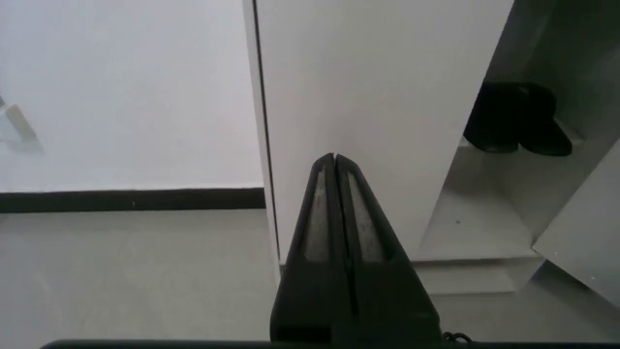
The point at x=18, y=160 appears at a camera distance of 81.8 centimetres.
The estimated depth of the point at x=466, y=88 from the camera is 39.5 centimetres.
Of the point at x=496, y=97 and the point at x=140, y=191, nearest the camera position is the point at x=496, y=97.
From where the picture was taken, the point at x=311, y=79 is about 37.6 centimetres away.
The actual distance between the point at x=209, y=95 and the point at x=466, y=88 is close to 53.7 centimetres.
